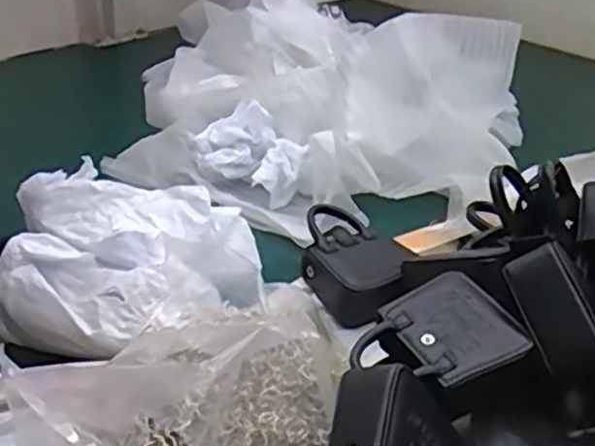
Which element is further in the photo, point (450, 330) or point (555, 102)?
point (555, 102)

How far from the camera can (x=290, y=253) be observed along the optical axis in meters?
0.63

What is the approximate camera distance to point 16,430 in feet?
1.39

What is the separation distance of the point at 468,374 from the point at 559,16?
41.71 inches

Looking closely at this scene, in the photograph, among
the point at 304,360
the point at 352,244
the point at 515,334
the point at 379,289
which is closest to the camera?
the point at 515,334

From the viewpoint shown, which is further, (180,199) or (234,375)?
(180,199)

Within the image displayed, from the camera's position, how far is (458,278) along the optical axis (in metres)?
0.44

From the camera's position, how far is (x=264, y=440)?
0.40 m

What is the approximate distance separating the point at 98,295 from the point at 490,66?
0.43m

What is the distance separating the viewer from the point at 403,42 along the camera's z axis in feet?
2.07

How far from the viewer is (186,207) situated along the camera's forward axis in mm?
538

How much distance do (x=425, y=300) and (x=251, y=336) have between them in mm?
136

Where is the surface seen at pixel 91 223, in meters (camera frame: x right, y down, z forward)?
(-0.145, 0.000, 0.520)

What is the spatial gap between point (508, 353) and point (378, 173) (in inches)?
12.44

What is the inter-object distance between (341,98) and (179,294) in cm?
24.5

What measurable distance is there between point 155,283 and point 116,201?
76mm

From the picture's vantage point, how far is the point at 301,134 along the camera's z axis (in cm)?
73.8

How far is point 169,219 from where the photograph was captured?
1.750 feet

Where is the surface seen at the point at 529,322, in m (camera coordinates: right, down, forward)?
(0.126, 0.054, 0.393)

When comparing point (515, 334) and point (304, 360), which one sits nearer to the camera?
point (515, 334)

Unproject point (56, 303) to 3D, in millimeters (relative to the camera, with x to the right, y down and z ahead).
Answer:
(-151, 51, 464)

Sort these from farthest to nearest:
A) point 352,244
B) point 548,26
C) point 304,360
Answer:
point 548,26 > point 352,244 > point 304,360

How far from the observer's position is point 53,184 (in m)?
0.54
